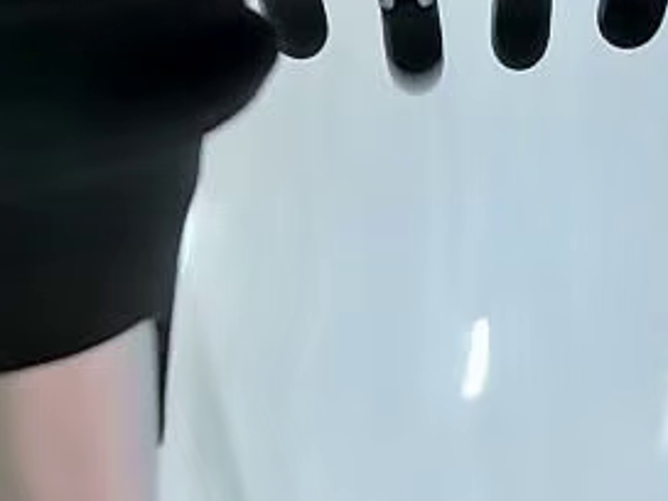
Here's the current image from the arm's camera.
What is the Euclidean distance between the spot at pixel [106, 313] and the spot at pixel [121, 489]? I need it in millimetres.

20

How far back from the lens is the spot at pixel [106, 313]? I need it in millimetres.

66

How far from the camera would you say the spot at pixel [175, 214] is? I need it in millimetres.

69

